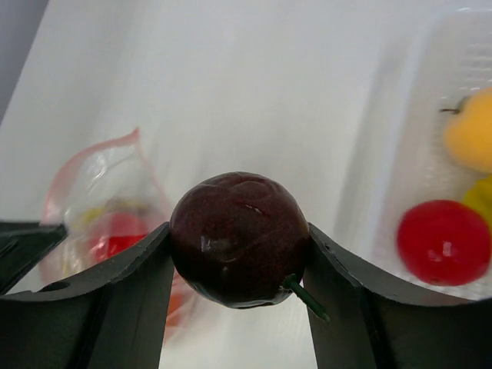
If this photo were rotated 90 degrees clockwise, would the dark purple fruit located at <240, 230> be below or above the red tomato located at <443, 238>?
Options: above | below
above
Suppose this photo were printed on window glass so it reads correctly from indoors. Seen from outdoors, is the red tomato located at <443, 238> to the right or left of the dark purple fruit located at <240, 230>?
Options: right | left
left
